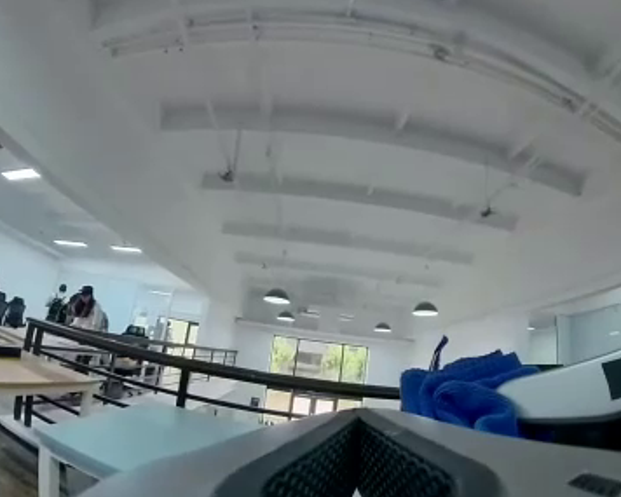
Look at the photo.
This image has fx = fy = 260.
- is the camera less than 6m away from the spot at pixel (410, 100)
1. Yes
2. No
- 1.
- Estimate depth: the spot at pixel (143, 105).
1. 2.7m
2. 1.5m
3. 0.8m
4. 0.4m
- 1.
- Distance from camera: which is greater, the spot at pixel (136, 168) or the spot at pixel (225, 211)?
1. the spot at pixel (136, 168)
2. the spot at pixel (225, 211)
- 2.
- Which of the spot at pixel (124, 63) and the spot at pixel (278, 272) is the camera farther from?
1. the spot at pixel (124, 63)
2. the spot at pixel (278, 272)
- 2.
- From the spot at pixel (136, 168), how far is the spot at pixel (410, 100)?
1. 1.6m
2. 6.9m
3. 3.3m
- 3.
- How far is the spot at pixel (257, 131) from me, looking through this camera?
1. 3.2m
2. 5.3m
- 1.
